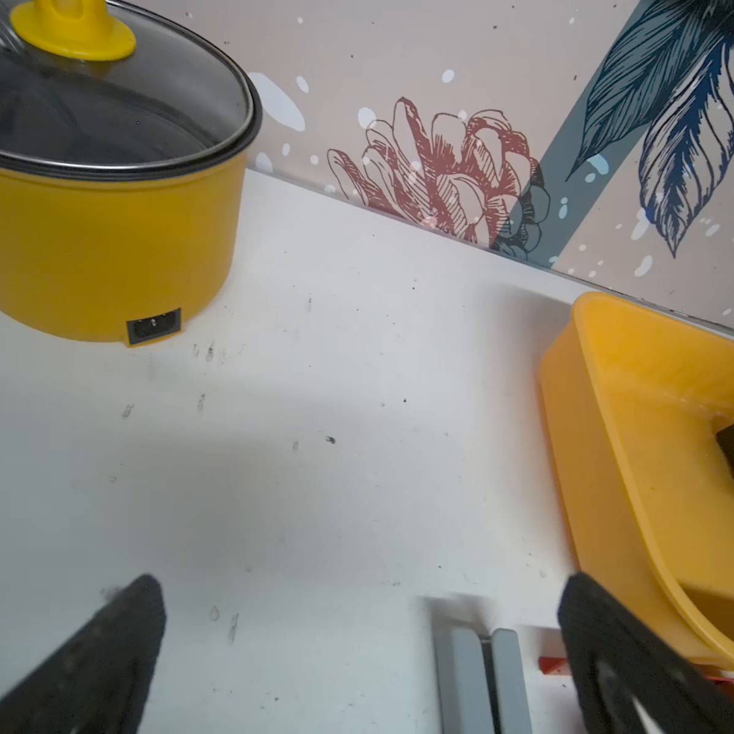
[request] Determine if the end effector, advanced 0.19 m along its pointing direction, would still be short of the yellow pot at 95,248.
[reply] no
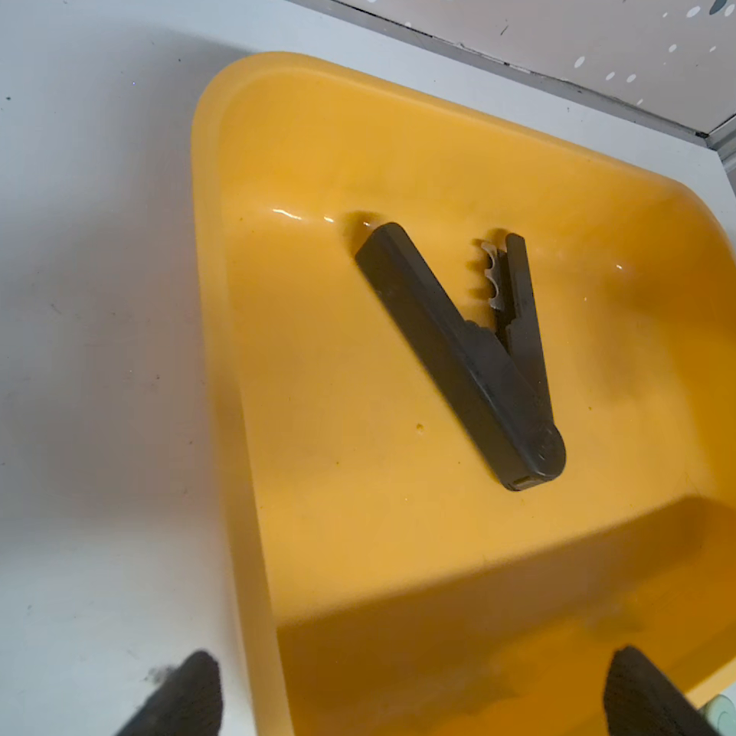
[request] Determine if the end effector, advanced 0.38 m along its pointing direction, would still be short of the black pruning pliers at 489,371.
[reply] no
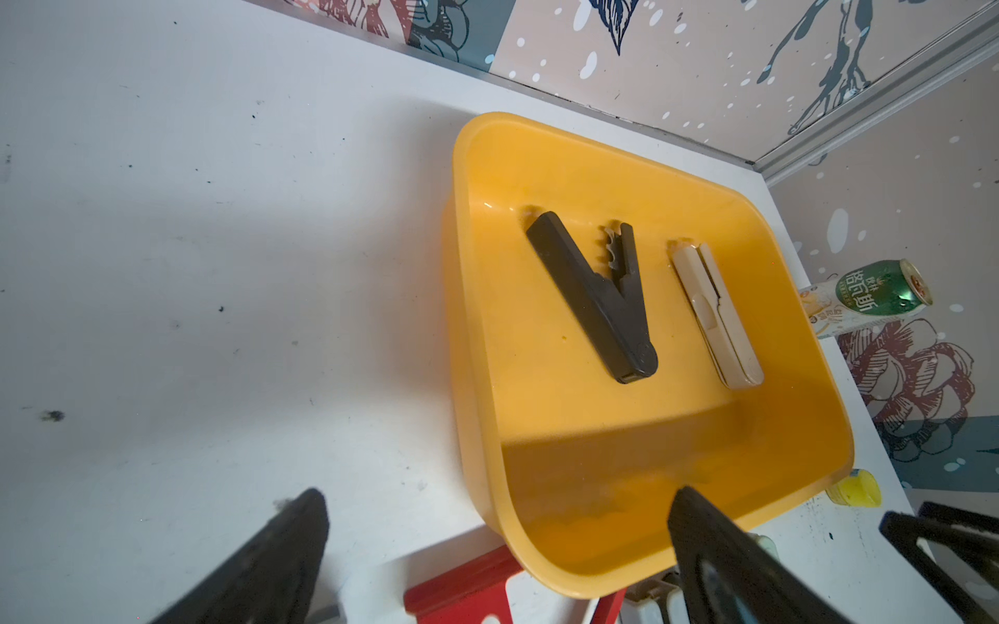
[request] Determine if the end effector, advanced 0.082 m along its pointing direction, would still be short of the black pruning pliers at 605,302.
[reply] yes
